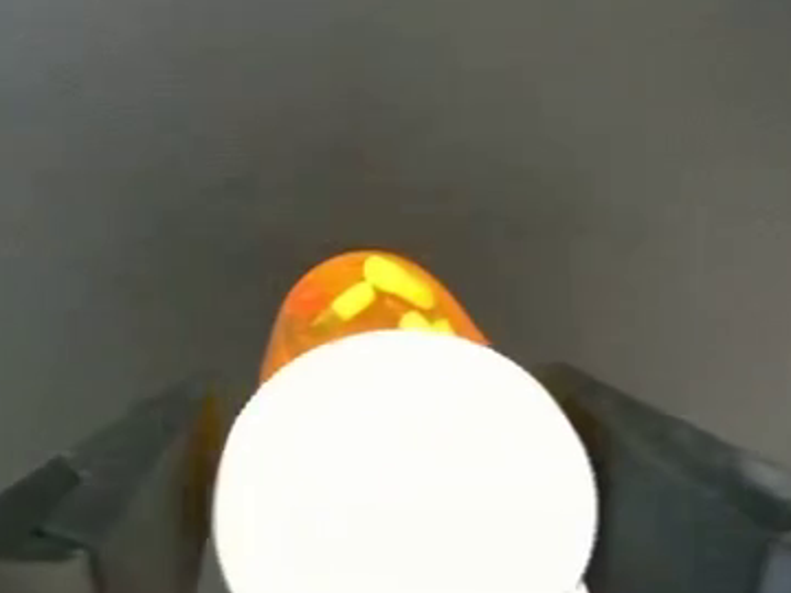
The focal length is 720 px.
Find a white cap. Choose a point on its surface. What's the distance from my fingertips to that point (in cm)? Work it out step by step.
Where the fingertips would meet: pixel (398, 406), depth ≈ 10.9 cm
White cap: pixel (405, 506), depth ≈ 7.6 cm
Forward = object depth - fingertip depth = 7.6 - 10.9 = -3.3 cm
Right of the fingertips ≈ -0.2 cm
Down from the fingertips ≈ 0.5 cm
Straight-line distance = √(forward² + right² + down²) = √((-3.3)² + (-0.2)² + 0.5²) = 3.3 cm
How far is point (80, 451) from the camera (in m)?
0.08
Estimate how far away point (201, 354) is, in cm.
15.6
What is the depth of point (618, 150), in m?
0.14
